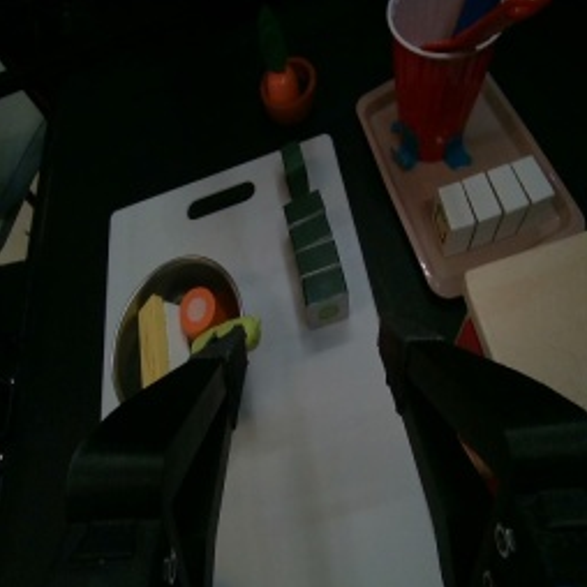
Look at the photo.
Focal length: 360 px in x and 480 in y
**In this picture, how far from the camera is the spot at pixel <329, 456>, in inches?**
11.8

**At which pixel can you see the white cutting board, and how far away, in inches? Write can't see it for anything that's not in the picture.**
<287, 461>, 11.9 inches

